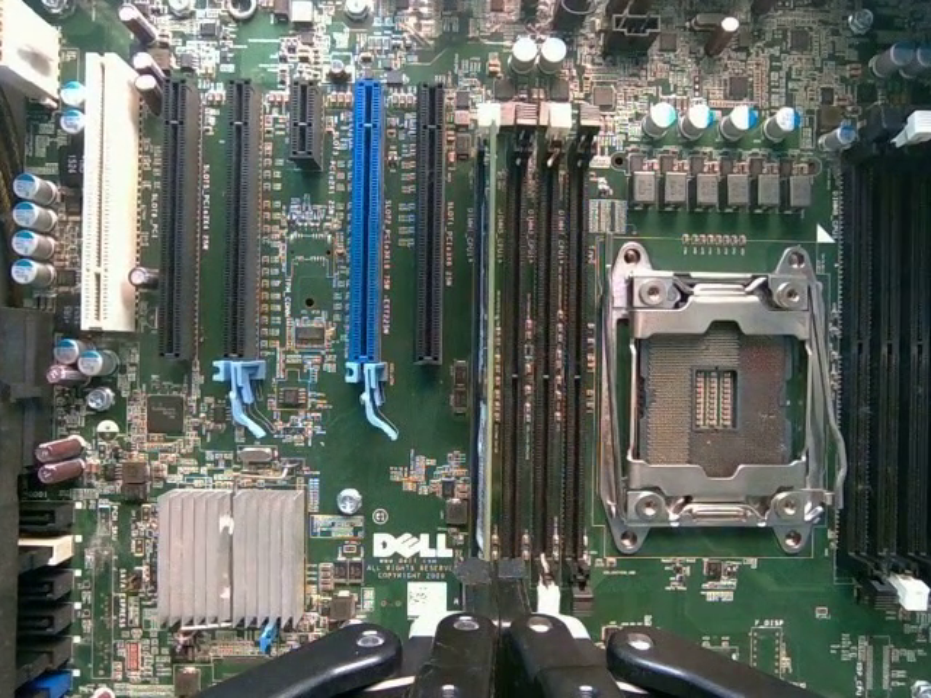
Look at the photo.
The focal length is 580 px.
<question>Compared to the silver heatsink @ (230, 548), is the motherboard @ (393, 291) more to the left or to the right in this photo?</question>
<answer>right</answer>
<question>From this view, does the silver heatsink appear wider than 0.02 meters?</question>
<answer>yes</answer>
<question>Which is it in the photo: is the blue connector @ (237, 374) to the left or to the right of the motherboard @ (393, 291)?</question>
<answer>left</answer>
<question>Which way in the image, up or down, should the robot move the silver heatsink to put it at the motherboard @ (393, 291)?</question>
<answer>up</answer>
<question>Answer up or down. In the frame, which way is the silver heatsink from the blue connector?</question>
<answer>down</answer>
